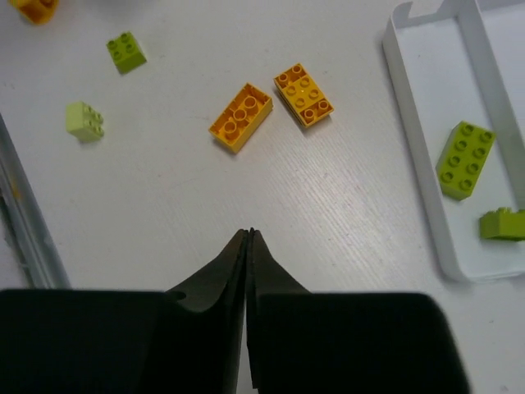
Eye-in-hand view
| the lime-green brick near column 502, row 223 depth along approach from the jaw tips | 6.7 cm |
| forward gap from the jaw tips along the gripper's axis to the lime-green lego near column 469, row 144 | 13.9 cm |
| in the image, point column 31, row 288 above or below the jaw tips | below |
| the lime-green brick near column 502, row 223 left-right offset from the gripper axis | right by 19.8 cm |
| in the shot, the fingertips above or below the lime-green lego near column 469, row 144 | below |
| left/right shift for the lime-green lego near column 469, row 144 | right by 19.0 cm |
